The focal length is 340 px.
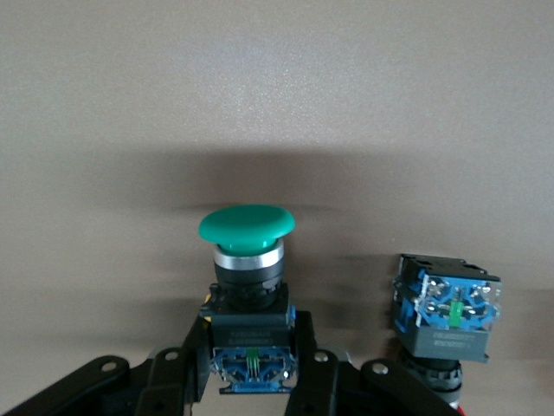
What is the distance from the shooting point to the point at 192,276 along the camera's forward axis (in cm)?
16.9

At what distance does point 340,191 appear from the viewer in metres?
0.159

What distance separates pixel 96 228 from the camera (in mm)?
164

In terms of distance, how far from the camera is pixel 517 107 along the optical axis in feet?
0.493

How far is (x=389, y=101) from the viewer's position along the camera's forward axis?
0.150 m

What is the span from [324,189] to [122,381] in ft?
0.360

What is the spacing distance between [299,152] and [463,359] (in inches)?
4.58

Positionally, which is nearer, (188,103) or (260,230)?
(260,230)

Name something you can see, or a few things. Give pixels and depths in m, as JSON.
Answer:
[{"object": "green-capped button", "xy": [247, 228], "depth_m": 0.127}]

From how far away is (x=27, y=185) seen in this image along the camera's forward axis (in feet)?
0.525

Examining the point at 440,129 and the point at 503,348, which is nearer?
the point at 440,129

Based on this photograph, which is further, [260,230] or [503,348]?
[503,348]

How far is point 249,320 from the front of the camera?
0.132 metres

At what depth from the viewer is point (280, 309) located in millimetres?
134

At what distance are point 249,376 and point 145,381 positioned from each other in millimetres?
45

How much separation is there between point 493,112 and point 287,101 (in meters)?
0.094

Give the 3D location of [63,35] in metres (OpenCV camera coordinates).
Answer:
(-0.095, -0.076, 0.146)

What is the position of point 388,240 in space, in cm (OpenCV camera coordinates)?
(5.3, 1.5, 16.4)
